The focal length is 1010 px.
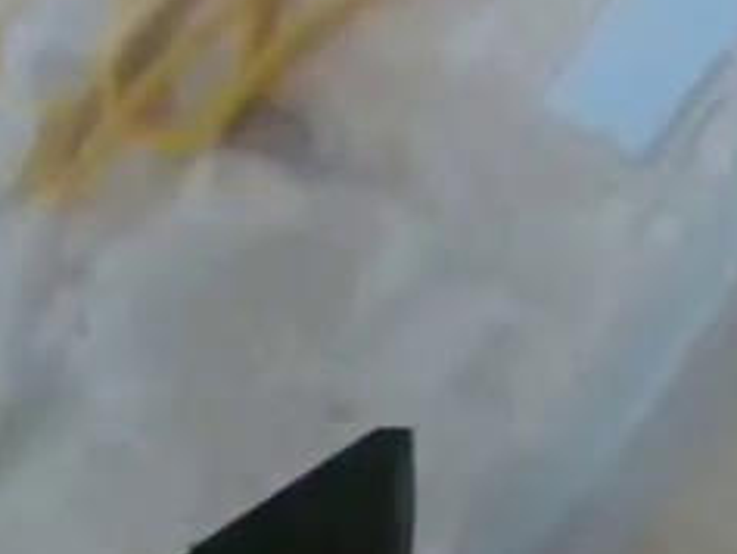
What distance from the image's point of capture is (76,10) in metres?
0.204

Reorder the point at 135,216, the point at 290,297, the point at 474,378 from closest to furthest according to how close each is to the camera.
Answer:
1. the point at 474,378
2. the point at 290,297
3. the point at 135,216

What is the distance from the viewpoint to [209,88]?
0.178 meters

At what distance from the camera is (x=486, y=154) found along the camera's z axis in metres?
0.143

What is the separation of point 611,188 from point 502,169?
17 millimetres

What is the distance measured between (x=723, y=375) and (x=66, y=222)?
0.395ft

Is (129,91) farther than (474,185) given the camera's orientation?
Yes

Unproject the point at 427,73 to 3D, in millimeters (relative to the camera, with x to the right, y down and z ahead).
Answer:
(10, -31, 153)

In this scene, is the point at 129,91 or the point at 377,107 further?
the point at 129,91

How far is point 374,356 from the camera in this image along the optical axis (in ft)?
0.472

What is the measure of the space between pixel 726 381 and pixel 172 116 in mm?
107

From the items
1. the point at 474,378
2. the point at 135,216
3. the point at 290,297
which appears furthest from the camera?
the point at 135,216

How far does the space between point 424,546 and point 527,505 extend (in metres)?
0.015

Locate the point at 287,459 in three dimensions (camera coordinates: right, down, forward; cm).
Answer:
(-1.1, 2.6, 14.7)

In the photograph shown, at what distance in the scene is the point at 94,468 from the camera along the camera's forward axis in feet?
0.550

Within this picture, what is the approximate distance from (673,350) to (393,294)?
0.139 feet

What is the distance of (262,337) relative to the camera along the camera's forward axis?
0.512 feet

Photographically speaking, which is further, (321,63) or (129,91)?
(129,91)

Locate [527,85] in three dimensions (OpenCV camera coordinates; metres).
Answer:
(0.023, -0.027, 0.143)

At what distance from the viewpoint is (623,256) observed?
0.127 meters

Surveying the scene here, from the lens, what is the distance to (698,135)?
0.126 metres

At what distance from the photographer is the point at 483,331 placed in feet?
0.445
